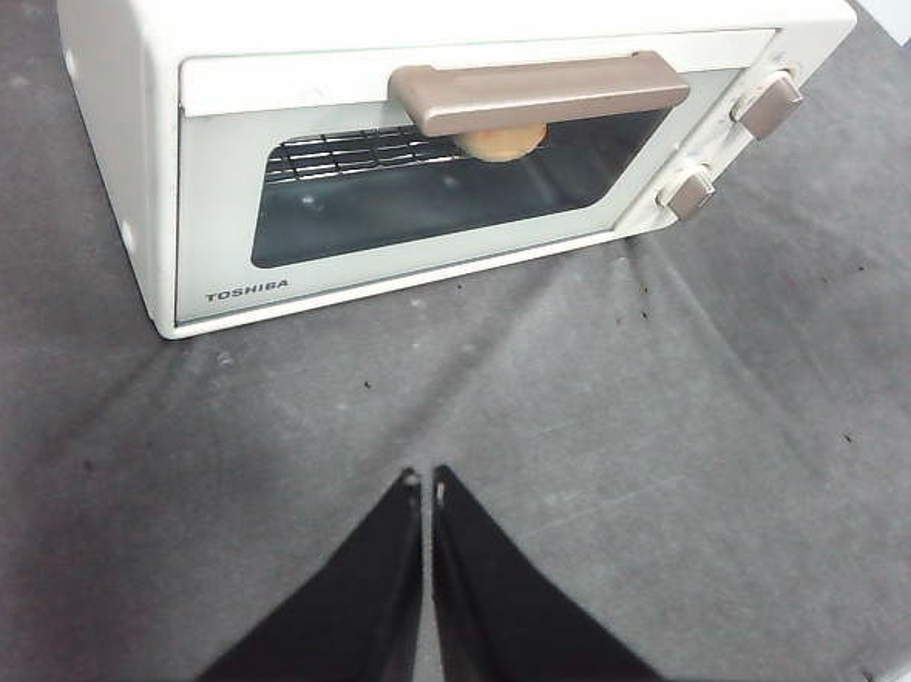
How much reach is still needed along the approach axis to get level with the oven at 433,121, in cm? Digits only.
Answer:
14.2
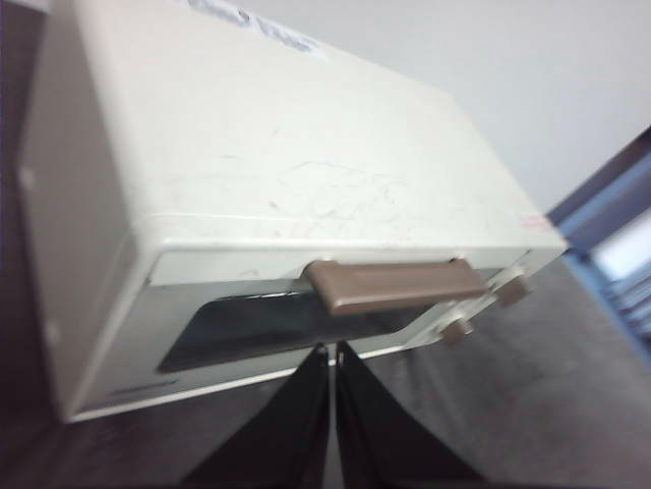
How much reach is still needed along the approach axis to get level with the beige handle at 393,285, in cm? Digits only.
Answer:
10.9
